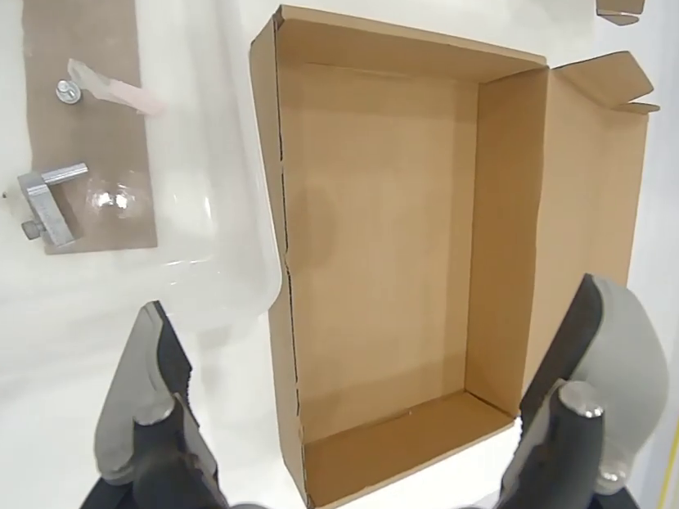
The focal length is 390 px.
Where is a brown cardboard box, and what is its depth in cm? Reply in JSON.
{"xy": [447, 185], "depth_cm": 35.3}
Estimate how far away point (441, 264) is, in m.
0.371
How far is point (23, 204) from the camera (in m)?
0.214
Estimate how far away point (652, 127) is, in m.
1.779
